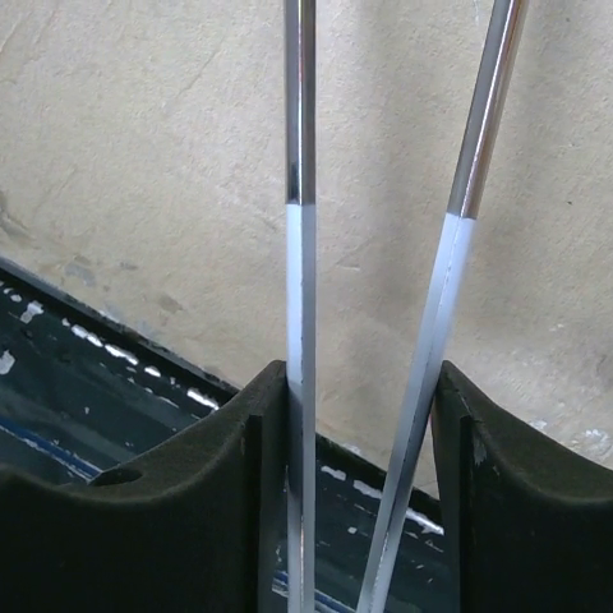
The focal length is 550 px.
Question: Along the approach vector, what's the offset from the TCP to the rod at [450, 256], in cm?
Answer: 1.3cm

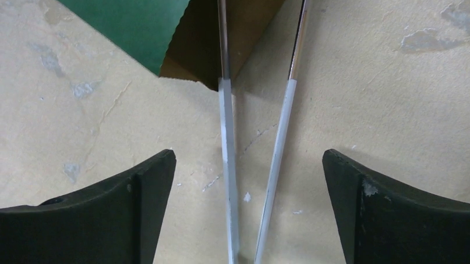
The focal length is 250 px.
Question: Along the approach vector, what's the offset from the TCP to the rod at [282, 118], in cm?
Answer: 3.0cm

